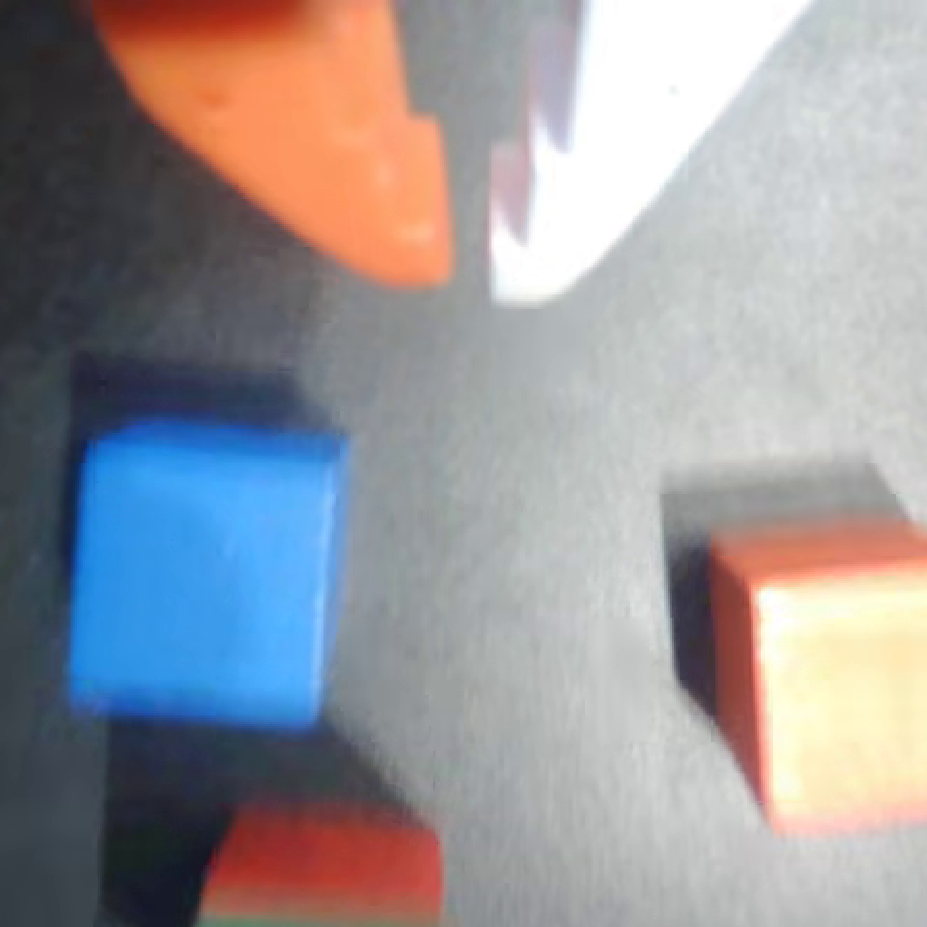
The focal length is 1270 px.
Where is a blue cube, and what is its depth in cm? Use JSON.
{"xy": [207, 522], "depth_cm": 13.9}
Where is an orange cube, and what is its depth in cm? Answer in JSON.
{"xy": [856, 628], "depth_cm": 14.1}
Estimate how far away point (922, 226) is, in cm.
16.8
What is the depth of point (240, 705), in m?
0.14
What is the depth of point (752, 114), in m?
0.16
